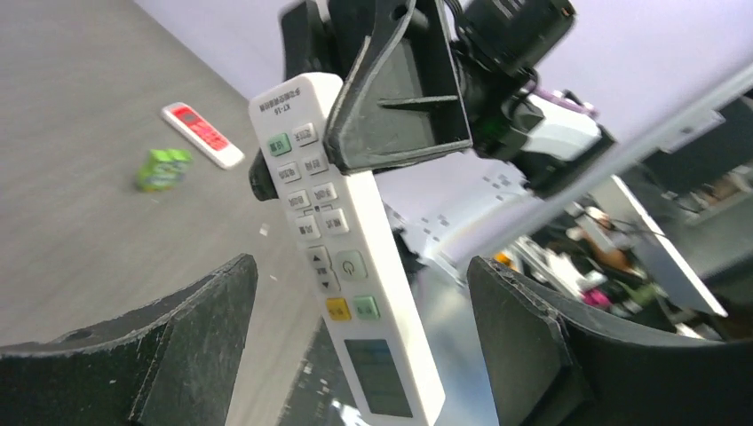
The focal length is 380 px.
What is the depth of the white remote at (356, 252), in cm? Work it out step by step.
True size ≈ 3.4 cm
Edges: (311, 268), (393, 241)
Size in the image = √((393 − 311)² + (268 − 241)²) = 86 px
Depth = focal length × true size ÷ size in the image = 380 × 3.4 ÷ 86 = 15.0 cm
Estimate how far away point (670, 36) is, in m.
0.67
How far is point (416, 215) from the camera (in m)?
0.95
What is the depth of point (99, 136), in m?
0.52
